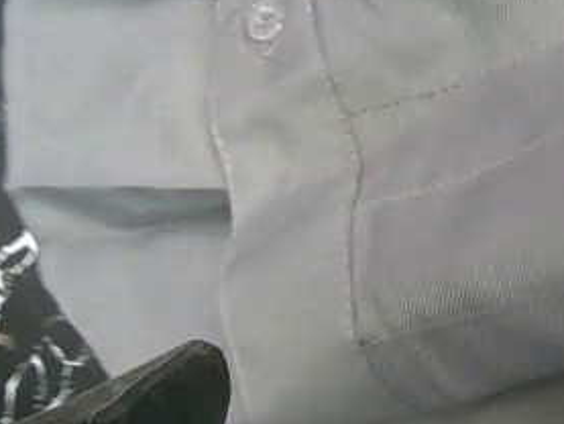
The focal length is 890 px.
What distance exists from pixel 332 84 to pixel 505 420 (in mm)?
105

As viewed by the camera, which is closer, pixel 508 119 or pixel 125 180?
pixel 508 119

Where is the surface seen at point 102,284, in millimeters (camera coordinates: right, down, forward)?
(-55, 24, 308)

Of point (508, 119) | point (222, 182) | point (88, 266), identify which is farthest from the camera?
point (88, 266)

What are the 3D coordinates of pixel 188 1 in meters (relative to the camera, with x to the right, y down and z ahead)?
(-0.027, -0.065, 0.295)

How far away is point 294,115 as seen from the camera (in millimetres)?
256

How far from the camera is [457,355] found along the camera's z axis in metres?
0.198

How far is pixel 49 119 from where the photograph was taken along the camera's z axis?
317mm

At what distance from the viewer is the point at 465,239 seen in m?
0.200

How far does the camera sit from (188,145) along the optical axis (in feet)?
0.923

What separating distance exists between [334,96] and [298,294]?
59mm

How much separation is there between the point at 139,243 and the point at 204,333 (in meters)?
0.037

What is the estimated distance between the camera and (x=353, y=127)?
0.809 ft

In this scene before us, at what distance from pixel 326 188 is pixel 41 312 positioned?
0.524 feet

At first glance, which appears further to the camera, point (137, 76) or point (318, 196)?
point (137, 76)

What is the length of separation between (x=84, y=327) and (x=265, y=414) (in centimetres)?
10.4

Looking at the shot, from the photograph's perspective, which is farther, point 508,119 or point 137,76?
point 137,76

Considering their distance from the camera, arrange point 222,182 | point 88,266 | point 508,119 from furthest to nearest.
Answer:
point 88,266
point 222,182
point 508,119

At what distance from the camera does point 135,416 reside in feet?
0.395

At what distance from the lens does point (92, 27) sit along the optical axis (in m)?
0.312

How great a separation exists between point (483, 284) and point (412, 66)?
0.249 feet

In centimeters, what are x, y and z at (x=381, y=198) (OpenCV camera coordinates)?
(2.6, -0.3, 22.6)

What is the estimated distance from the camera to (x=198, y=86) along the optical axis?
284 mm
